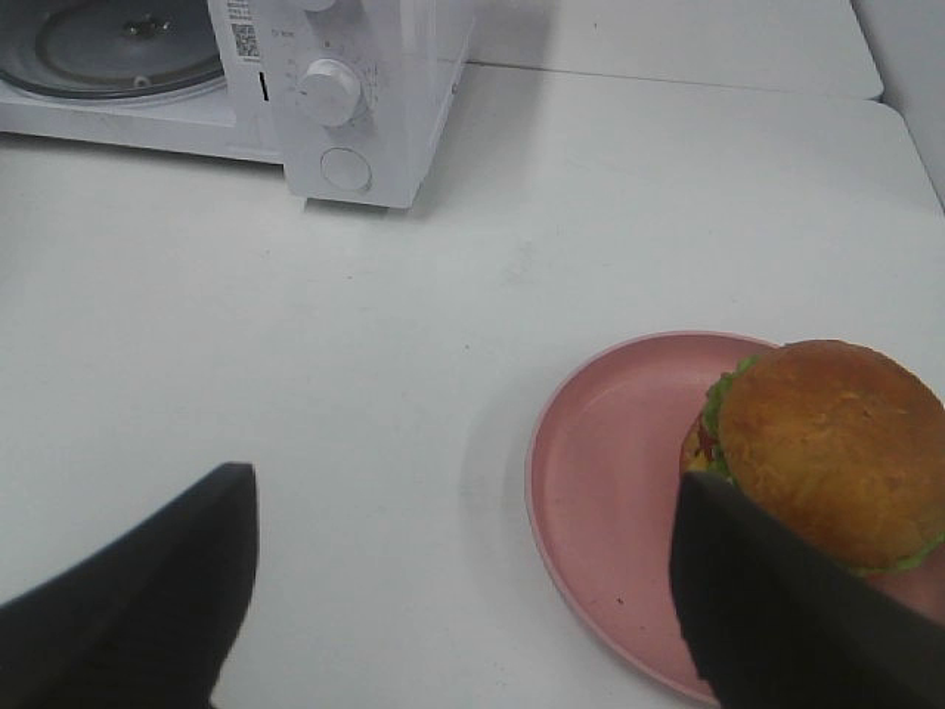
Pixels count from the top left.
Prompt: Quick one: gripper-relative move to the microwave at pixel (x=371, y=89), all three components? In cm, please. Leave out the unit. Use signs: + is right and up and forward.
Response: (-5.5, +4.6, +38.1)

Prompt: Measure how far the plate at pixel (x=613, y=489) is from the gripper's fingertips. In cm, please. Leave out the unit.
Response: 28.8

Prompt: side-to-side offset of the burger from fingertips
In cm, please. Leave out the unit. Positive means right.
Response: +15.5

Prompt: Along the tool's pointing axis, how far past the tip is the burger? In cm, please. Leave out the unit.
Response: 16.8

